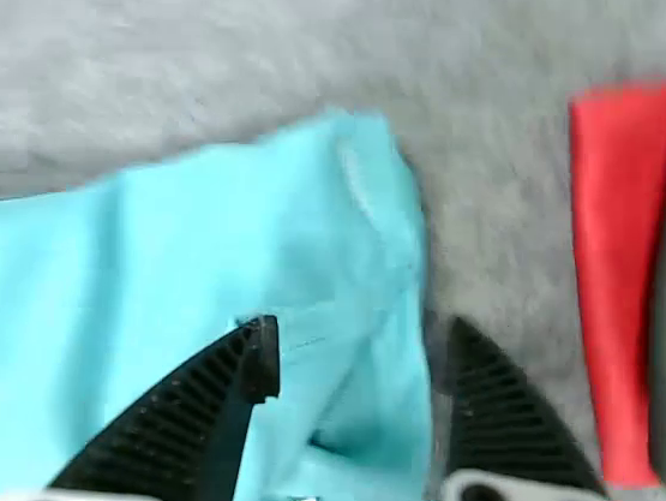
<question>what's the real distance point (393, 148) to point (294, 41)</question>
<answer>5.2 centimeters</answer>
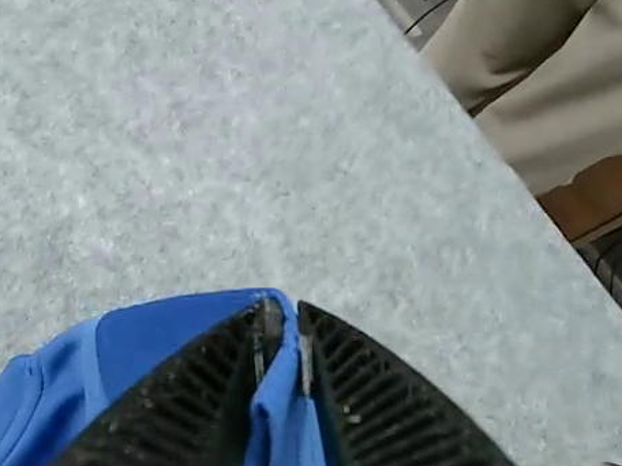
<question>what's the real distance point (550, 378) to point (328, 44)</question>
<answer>31.1 centimeters</answer>
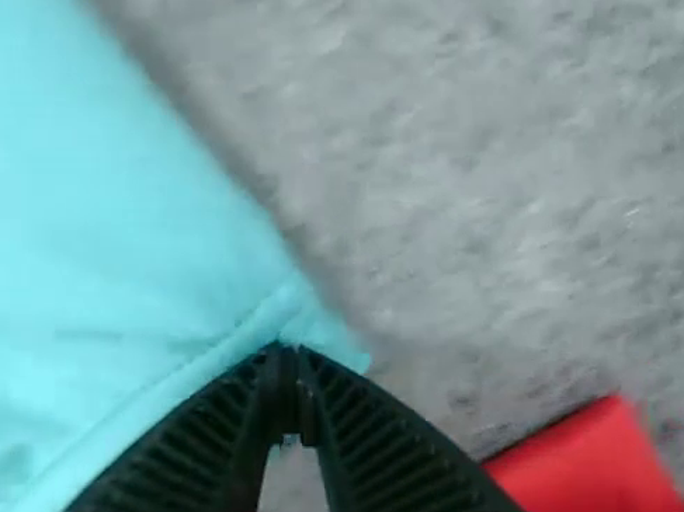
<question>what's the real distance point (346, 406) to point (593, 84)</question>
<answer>7.5 centimeters</answer>
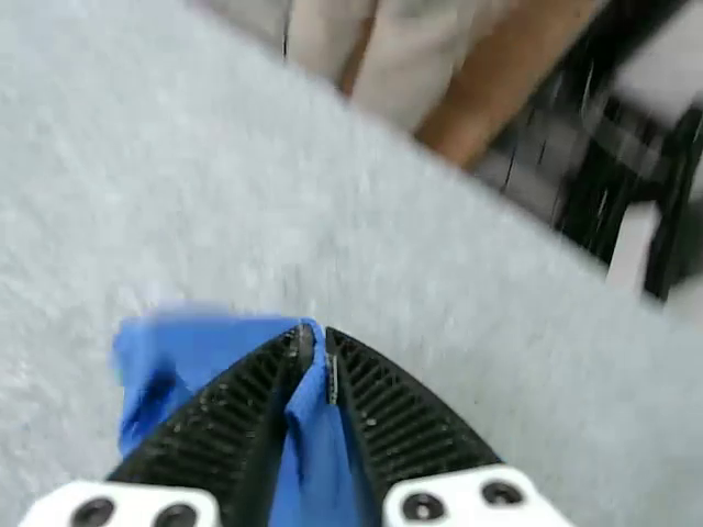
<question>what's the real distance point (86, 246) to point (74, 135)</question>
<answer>10.9 centimeters</answer>
